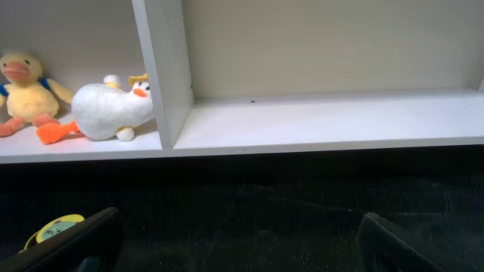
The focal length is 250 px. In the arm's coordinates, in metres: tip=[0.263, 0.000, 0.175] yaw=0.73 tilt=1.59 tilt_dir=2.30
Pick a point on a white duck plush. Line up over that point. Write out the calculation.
White duck plush: pixel (110, 109)
Spot straight below the gripper: below the image
Offset right in the image ≈ -0.174 m
Offset up in the image ≈ 0.221 m
Image right, in the arm's axes = (cos(yaw), sin(yaw)) = (cos(0.73), sin(0.73)) = (0.745, 0.667)
Image up, in the arm's axes = (-sin(yaw), cos(yaw)) = (-0.667, 0.745)
Move = offset right × image right + offset up × image up = -0.174 × (0.745, 0.667) + 0.221 × (-0.667, 0.745) = (-0.277, 0.049) m
New position = tip + move = (0.263, 0.000) + (-0.277, 0.049) = (-0.014, 0.049) m
Distance to move = √((-0.277)² + 0.049²) = 0.281 m
Lined up to begin with (within 0.02 m)? 0.281 ≥ 0.02, so no
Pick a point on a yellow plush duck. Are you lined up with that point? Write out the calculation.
Yellow plush duck: pixel (32, 105)
Spot straight below the gripper: below the image
Offset right in the image ≈ -0.331 m
Offset up in the image ≈ 0.284 m
Image right, in the arm's axes = (cos(yaw), sin(yaw)) = (cos(0.73), sin(0.73)) = (0.745, 0.667)
Image up, in the arm's axes = (-sin(yaw), cos(yaw)) = (-0.667, 0.745)
Move = offset right × image right + offset up × image up = -0.331 × (0.745, 0.667) + 0.284 × (-0.667, 0.745) = (-0.436, -0.009) m
New position = tip + move = (0.263, 0.000) + (-0.436, -0.009) = (-0.173, -0.009) m
Distance to move = √((-0.436)² + (-0.009)²) = 0.436 m
Lined up (within 0.02 m)? 0.436 ≥ 0.02, so no
